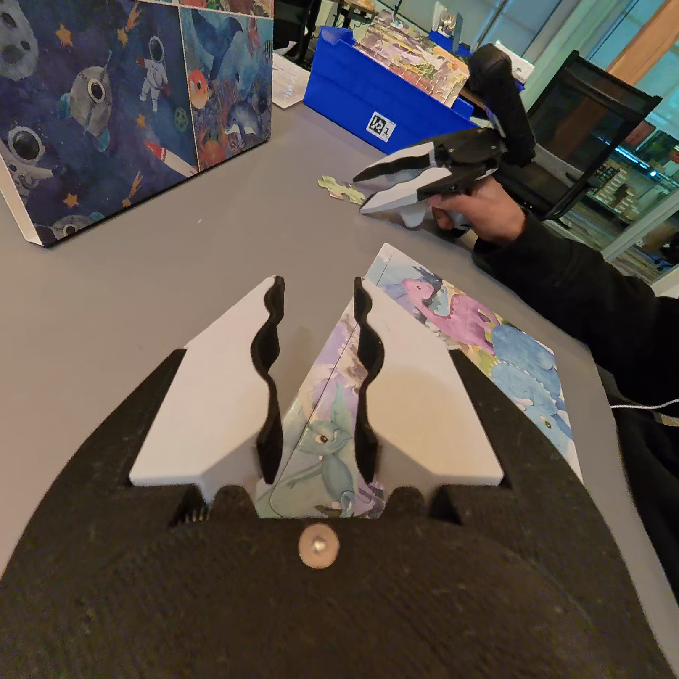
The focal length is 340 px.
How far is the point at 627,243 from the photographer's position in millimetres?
3432

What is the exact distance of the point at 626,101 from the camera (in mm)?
1495

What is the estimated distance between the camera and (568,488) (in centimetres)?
6.6

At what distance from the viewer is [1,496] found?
0.390 feet

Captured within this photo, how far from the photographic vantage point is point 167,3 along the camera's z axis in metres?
0.198

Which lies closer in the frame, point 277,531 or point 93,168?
point 277,531

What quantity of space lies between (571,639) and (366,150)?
0.590 metres

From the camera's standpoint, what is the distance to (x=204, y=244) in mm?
237

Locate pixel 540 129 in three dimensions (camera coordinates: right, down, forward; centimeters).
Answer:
(105.2, -112.1, 175.7)

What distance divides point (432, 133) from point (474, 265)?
0.248m

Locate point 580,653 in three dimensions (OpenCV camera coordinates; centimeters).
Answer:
(2.9, 3.7, 4.5)

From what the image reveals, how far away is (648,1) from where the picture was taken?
3896 millimetres

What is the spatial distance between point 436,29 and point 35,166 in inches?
109.30

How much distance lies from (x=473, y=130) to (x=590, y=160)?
188.1 centimetres

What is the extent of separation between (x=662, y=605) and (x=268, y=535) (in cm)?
30.5

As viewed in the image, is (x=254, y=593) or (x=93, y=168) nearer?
(x=254, y=593)

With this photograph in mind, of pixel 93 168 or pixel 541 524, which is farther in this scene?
pixel 93 168

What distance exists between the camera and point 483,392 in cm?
8.5

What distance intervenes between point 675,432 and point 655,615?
156mm

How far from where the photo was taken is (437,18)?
2032mm

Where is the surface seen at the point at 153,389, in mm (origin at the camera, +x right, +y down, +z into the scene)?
(-45, 11, 80)
